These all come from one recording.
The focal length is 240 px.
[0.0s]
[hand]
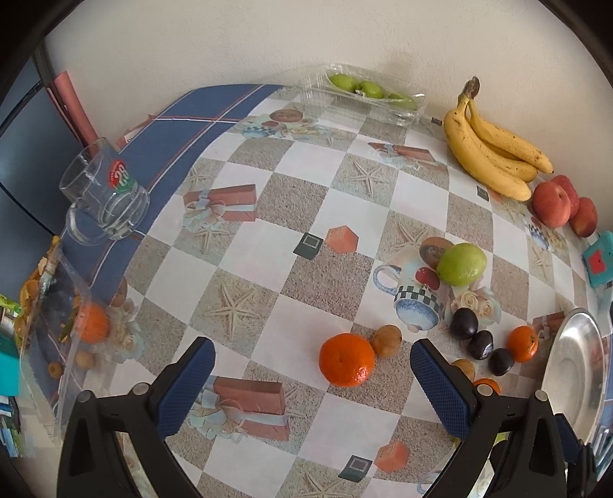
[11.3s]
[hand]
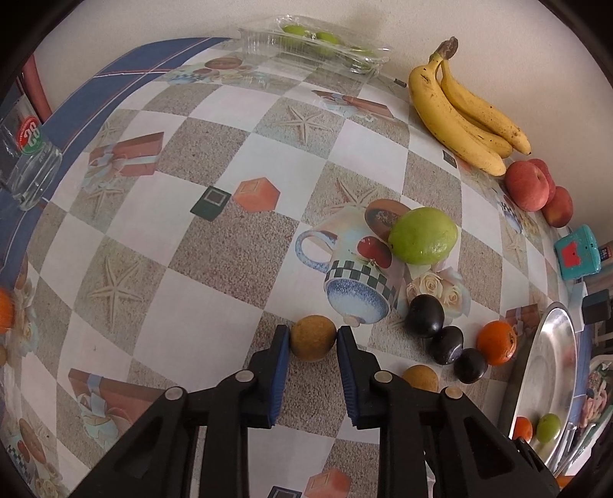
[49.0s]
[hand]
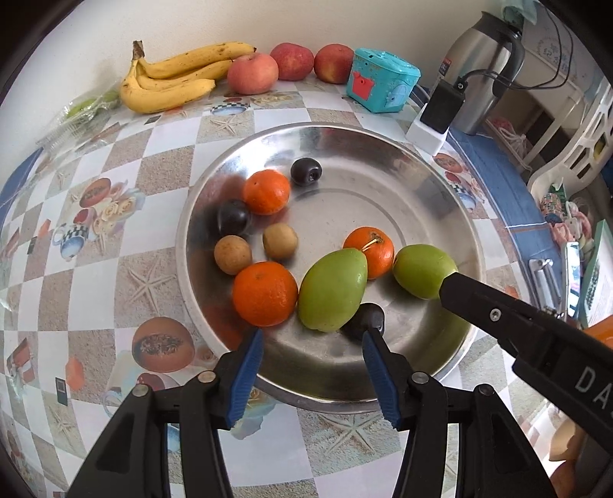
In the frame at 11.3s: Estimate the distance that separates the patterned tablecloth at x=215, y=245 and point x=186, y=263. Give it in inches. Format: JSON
{"result_in": 0.8}
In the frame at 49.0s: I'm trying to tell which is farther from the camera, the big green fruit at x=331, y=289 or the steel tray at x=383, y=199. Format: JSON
{"result": "steel tray"}
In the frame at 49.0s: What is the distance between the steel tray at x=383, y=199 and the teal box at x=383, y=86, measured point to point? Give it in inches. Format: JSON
{"result_in": 7.1}
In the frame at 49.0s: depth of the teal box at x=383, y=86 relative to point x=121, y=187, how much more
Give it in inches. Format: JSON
{"result_in": 2.0}
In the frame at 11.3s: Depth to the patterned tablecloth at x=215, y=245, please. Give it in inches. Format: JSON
{"result_in": 5.4}
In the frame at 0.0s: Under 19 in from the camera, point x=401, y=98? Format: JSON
{"result": true}
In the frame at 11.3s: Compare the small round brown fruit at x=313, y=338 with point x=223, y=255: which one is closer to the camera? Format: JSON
{"result": "small round brown fruit at x=313, y=338"}
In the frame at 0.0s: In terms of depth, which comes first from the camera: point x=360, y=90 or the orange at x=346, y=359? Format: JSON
{"result": "orange at x=346, y=359"}
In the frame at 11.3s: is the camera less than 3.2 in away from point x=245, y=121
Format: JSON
{"result": false}
